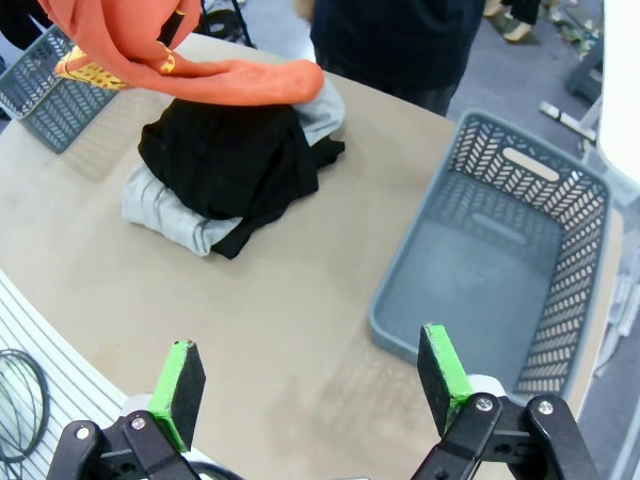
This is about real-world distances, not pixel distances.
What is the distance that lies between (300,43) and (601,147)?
67.90 inches

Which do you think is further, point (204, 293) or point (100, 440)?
point (204, 293)

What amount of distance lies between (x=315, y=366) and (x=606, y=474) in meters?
1.497

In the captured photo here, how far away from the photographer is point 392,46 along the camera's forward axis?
0.662m

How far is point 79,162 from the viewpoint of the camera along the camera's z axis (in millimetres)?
588

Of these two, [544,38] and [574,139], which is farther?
[544,38]

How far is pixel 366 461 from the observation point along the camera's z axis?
1.323 ft

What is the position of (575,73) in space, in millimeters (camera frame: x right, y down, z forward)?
(1439, -951, 1717)

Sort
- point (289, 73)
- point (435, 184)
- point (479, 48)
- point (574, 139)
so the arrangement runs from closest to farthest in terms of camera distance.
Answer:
1. point (435, 184)
2. point (289, 73)
3. point (574, 139)
4. point (479, 48)

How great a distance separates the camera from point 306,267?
500 mm

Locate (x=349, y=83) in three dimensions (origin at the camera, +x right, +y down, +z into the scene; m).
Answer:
(0.049, -0.266, 0.626)

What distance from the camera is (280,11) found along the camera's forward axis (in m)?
2.042

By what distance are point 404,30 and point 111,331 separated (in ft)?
2.239

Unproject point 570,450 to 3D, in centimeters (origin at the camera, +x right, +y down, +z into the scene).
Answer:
(5.9, 5.0, 6.8)

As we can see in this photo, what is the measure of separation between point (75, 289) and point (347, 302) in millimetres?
400

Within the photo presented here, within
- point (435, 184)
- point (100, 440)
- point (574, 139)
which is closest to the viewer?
point (100, 440)

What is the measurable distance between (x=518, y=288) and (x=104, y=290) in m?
0.578

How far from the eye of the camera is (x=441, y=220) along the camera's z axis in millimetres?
514

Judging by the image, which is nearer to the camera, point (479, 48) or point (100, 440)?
point (100, 440)

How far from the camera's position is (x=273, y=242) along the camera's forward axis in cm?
51.5

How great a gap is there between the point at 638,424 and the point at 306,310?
162.0 cm

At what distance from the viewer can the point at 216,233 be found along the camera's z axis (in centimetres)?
47.8

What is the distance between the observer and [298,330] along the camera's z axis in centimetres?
46.9
